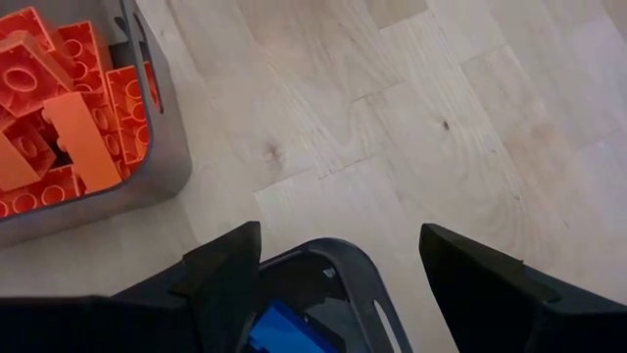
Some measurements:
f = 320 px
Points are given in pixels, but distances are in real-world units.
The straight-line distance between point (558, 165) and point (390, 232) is 0.143 m.
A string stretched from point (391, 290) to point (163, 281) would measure 0.185 m.
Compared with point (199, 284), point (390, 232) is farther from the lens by 0.163 m.
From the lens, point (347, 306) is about 0.214 m away.
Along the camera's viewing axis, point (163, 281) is 0.062 m out.
